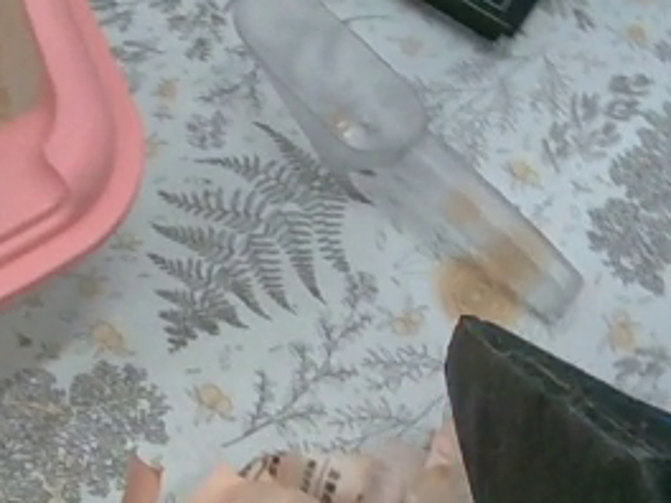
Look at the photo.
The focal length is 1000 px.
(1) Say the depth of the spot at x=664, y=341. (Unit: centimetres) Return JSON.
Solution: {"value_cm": 55.4}
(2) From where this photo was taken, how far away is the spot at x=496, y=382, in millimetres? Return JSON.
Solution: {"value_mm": 137}
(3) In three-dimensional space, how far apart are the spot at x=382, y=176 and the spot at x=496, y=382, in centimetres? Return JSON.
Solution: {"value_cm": 42.5}
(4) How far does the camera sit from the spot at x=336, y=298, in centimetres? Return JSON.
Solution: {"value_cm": 51.3}
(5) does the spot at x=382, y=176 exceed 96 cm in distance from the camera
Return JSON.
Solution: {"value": false}
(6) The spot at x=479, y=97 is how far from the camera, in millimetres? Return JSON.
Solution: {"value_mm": 602}
